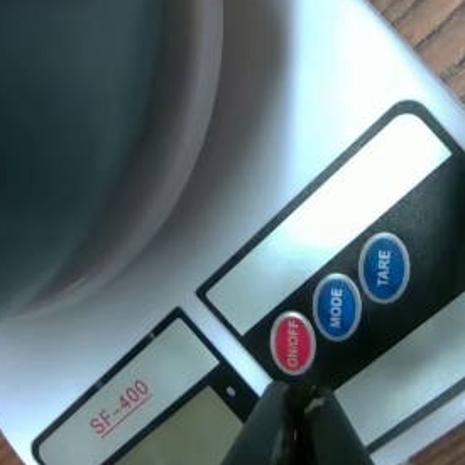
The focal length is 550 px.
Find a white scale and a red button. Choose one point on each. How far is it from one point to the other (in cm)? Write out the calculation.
White scale: at (362, 264), depth ≈ 12.2 cm
Red button: at (291, 332), depth ≈ 12.9 cm
Difference across the image ≈ 2.3 cm
Depth difference = 12.9 - 12.2 = 0.7 cm
Total distance = √(difference across the image² + depth difference²) = √(2.3² + 0.7²) = 2.4 cm
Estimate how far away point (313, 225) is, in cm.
12.4
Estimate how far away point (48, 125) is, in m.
0.070
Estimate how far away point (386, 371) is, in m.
0.125
